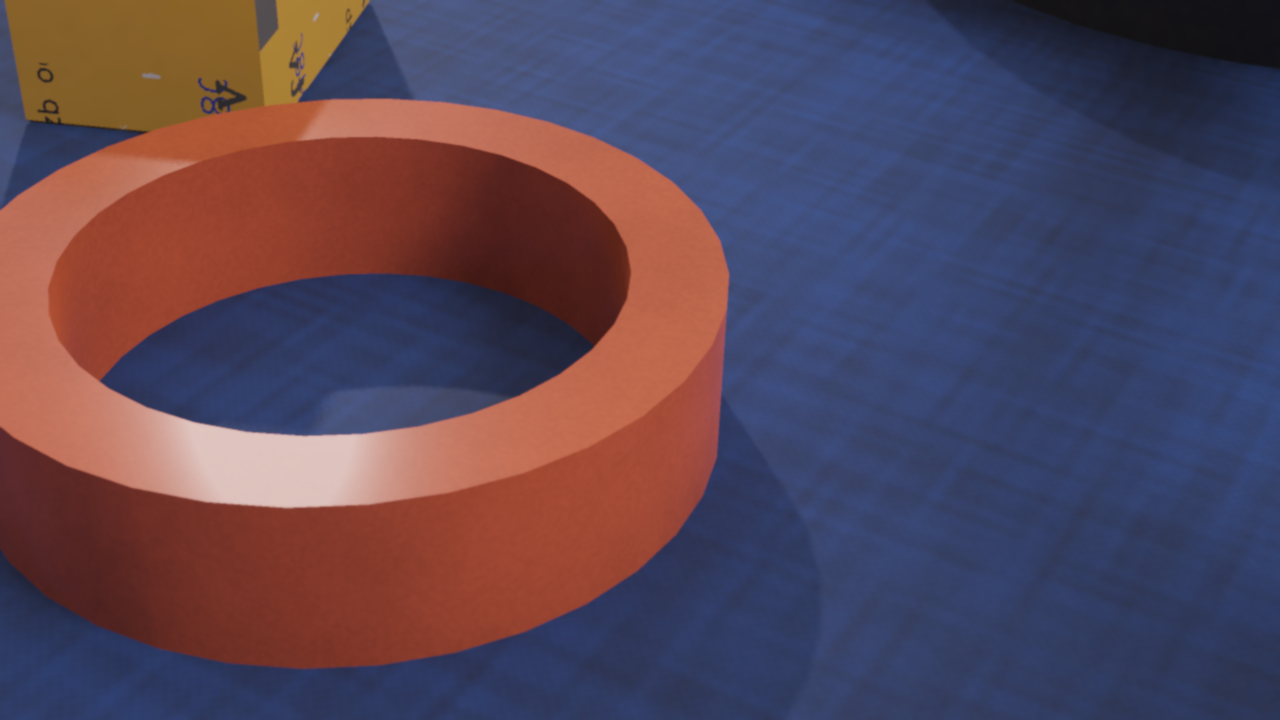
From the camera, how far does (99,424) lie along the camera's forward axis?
20.5 cm

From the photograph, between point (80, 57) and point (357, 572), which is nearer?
point (357, 572)

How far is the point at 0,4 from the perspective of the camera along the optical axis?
1.195 feet

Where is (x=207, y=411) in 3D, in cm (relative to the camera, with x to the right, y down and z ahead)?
(-6.1, 0.7, 24.9)

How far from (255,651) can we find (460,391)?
60 mm

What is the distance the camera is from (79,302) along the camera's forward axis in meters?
0.244

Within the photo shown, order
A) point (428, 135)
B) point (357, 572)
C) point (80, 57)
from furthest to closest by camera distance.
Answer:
point (80, 57)
point (428, 135)
point (357, 572)

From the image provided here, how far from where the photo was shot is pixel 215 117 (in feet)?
0.890

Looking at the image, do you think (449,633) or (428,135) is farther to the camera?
(428,135)

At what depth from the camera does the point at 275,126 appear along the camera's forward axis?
270 mm

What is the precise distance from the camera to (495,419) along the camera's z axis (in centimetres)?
20.9

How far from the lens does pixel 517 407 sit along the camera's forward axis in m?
0.211

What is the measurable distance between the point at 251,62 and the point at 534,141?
0.219 ft

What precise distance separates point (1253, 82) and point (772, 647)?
195 millimetres

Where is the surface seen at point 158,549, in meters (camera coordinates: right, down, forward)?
(-0.054, 0.021, 0.200)

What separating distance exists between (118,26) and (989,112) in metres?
0.159

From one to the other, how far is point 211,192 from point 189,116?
0.057 metres

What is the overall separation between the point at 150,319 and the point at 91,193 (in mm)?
22

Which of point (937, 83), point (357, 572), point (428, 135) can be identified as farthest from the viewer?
point (937, 83)

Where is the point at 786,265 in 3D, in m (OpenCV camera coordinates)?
(0.024, -0.015, 0.287)

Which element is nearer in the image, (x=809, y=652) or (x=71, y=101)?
(x=809, y=652)

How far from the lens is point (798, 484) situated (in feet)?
0.785

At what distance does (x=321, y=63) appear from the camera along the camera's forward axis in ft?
1.119
